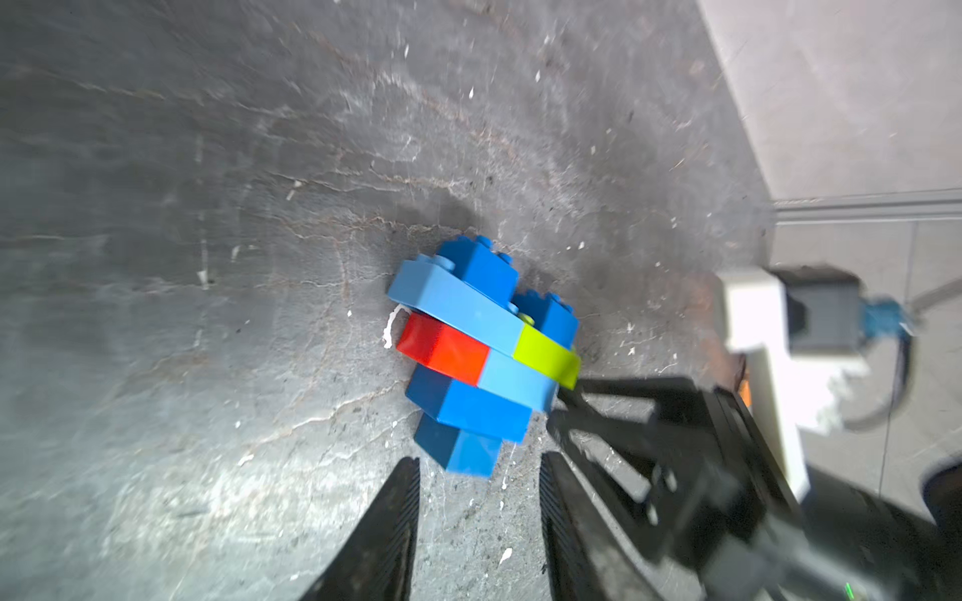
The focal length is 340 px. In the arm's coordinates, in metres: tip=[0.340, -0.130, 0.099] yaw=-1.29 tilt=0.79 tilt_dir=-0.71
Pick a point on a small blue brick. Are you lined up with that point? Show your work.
Small blue brick: pixel (459, 405)
Going straight down, the gripper lands at: (364, 391)
Offset right in the picture ≈ 0.033 m
Offset up in the picture ≈ -0.006 m
Picture right, in the arm's axes = (cos(yaw), sin(yaw)) = (cos(-1.29), sin(-1.29)) = (0.277, -0.961)
Picture up, in the arm's axes = (-sin(yaw), cos(yaw)) = (0.961, 0.277)
Move = offset right · picture right + offset up · picture up = 0.033 · (0.277, -0.961) + (-0.006) · (0.961, 0.277) = (0.003, -0.033) m
Target = tip + move = (0.340, -0.130) + (0.003, -0.033) = (0.343, -0.163) m
Length of the move = √(0.003² + (-0.033)²) = 0.033 m
Lined up (within 0.02 m)? 0.033 ≥ 0.02, so no
